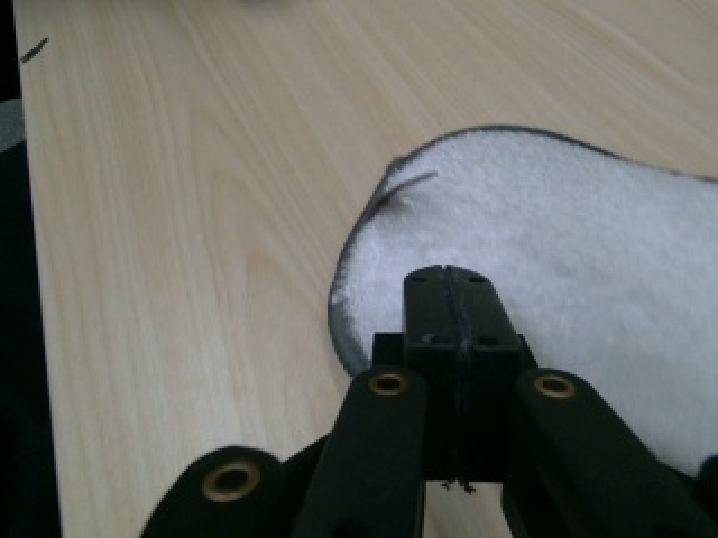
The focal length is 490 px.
Operator: Looking at this photo, what's the depth of the spot at column 185, row 388? Use centimeters. Use a full sentence.
Robot: The spot at column 185, row 388 is at a depth of 14.3 centimeters.
Operator: Estimate how far from the lens the spot at column 191, row 433 is. Use centimeters. Use a full sentence.
Robot: The picture puts the spot at column 191, row 433 at a depth of 13.5 centimeters.
Operator: The spot at column 472, row 384 and the spot at column 52, row 81: which one is nearer to the camera? Use a full sentence.
Robot: Of the spot at column 472, row 384 and the spot at column 52, row 81, the one in front from the camera's view is the spot at column 472, row 384.
Operator: Between the spot at column 77, row 471 and the spot at column 23, row 63, which is nearer the lens? Use a full sentence.
Robot: When the spot at column 23, row 63 and the spot at column 77, row 471 are compared by distance to the camera, the closer is the spot at column 77, row 471.
Operator: distance between the spot at column 191, row 433 and the spot at column 185, row 388? Use centimeters. Use a full sentence.
Robot: A string stretched from the spot at column 191, row 433 to the spot at column 185, row 388 would measure 1.4 centimeters.
